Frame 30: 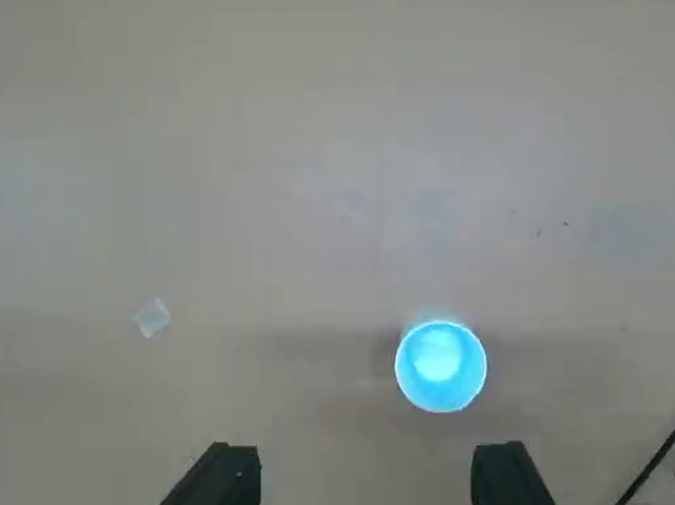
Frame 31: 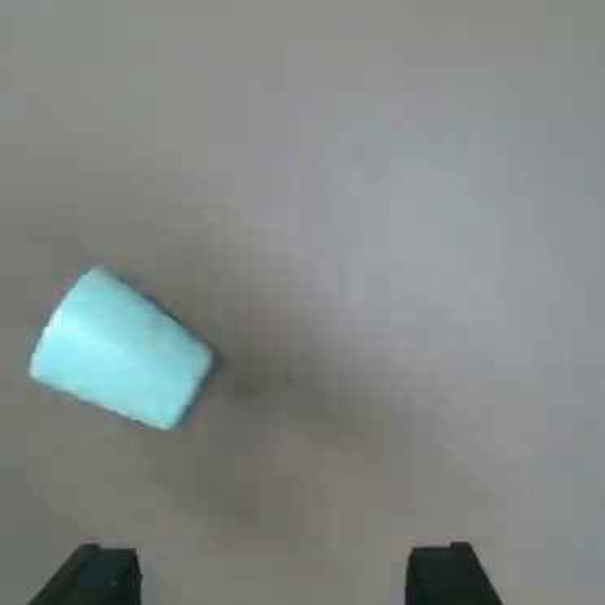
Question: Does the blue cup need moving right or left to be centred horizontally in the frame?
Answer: right

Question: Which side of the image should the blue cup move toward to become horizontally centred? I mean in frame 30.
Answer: left

